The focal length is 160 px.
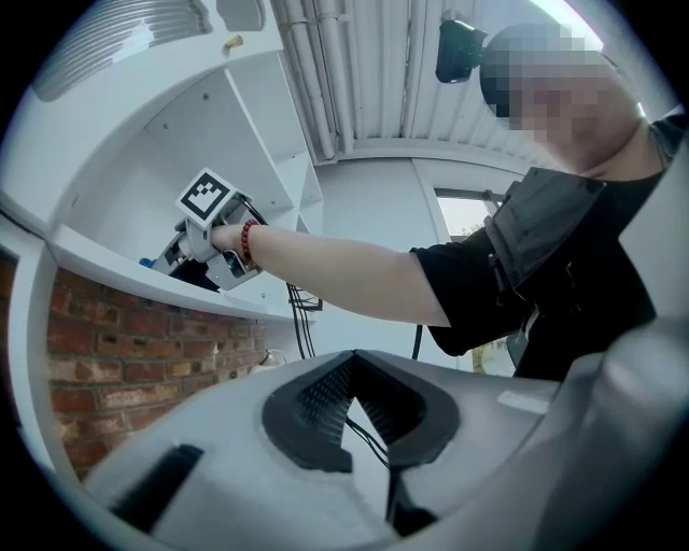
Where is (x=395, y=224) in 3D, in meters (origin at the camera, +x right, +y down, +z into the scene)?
(0.346, -0.364, 1.139)

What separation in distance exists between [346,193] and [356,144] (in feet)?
1.887

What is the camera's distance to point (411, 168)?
1338 mm

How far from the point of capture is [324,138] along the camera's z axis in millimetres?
993

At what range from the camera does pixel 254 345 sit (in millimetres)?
649

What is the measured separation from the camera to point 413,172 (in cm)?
131.6

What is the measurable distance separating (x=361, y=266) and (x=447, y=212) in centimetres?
179.0

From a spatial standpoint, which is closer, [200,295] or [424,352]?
[200,295]

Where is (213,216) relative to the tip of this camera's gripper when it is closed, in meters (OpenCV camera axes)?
(-0.178, -0.126, 0.055)

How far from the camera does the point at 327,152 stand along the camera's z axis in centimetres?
111.5

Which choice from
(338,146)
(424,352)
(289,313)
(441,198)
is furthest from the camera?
(441,198)

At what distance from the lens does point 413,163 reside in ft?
4.437

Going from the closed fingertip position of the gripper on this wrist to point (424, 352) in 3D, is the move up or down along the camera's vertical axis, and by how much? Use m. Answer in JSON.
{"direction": "down", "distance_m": 0.400}

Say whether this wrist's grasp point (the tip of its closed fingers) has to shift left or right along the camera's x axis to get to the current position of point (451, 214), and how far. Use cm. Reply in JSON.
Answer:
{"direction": "right", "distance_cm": 107.9}

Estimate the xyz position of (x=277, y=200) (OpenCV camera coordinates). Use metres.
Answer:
(-0.206, -0.213, 0.426)

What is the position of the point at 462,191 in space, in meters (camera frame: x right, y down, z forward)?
(1.338, -0.977, 1.560)

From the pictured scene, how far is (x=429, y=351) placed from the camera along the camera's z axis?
0.834 meters

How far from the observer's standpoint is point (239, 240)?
8.11 inches

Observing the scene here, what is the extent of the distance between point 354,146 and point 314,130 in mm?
455

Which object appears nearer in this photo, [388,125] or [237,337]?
[237,337]

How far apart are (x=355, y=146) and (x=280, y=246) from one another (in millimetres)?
1615

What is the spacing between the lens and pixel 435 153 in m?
1.253

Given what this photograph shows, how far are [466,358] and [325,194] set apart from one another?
1580 mm

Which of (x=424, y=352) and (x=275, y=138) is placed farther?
(x=424, y=352)

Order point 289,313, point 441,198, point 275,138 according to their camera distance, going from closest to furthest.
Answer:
point 289,313 < point 275,138 < point 441,198

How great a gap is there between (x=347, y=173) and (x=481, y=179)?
1530 millimetres

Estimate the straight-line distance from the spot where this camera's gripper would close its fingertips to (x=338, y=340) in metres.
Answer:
0.877
